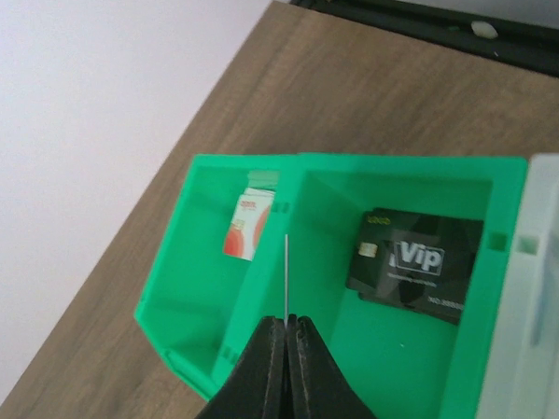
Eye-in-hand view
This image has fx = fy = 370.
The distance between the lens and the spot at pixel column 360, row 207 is 25cm.
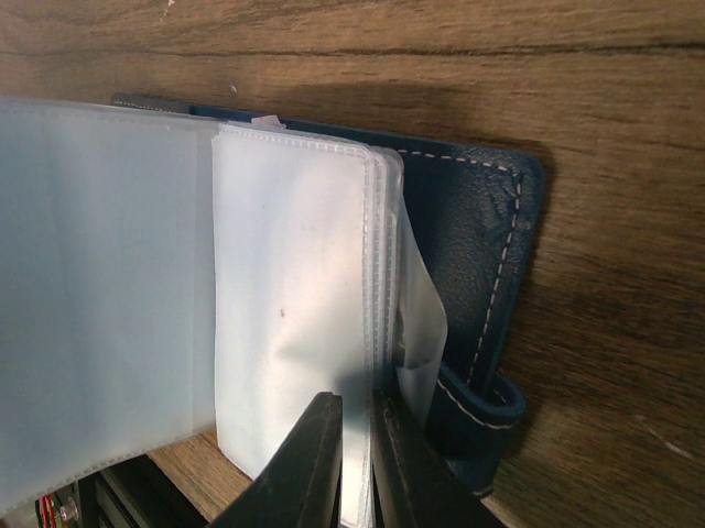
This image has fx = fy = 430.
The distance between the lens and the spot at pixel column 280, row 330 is 10cm.
